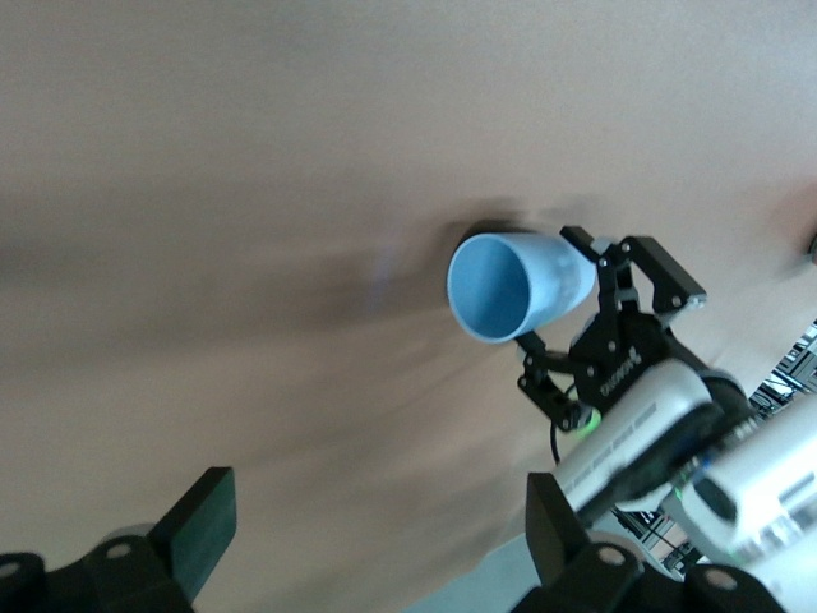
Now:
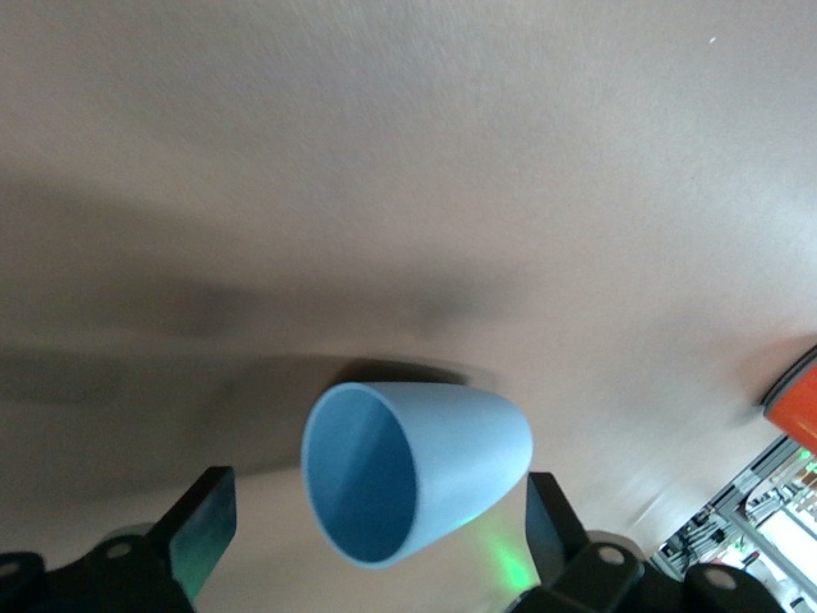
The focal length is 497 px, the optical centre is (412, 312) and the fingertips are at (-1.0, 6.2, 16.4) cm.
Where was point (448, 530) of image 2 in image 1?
[542, 324]
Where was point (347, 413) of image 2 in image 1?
[474, 254]
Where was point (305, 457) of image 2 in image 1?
[450, 285]
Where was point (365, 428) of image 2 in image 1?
[486, 264]
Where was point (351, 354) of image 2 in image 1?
[472, 217]
